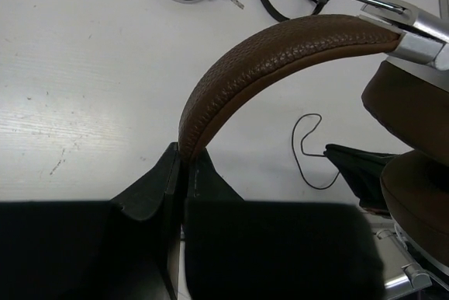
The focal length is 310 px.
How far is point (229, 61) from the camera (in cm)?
10.6
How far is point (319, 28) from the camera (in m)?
0.095
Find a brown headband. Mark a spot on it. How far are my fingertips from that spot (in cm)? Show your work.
Where the fingertips would meet: at (188, 150), depth ~ 14.9 cm
Brown headband: at (278, 51), depth ~ 9.6 cm
Forward = object depth - fingertip depth = 9.6 - 14.9 = -5.3 cm
Right of the fingertips ~ 3.1 cm
Down from the fingertips ~ -3.7 cm
Total distance = sqrt(forward**2 + right**2 + down**2) = sqrt((-5.3)**2 + 3.1**2 + (-3.7)**2) = 7.2 cm
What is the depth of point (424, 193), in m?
0.145
